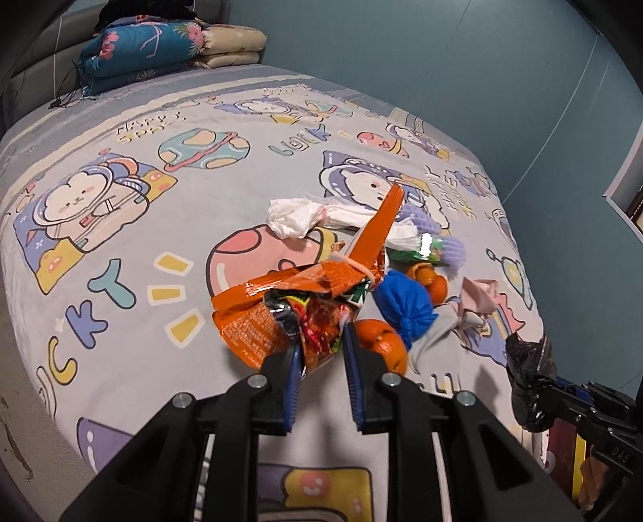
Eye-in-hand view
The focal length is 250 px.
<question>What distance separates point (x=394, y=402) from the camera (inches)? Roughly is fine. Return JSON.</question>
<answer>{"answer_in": 3}</answer>
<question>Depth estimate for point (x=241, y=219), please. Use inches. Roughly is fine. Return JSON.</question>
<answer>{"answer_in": 11}</answer>
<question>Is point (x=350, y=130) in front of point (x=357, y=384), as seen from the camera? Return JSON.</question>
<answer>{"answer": false}</answer>
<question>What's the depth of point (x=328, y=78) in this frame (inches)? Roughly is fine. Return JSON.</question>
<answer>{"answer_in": 52}</answer>
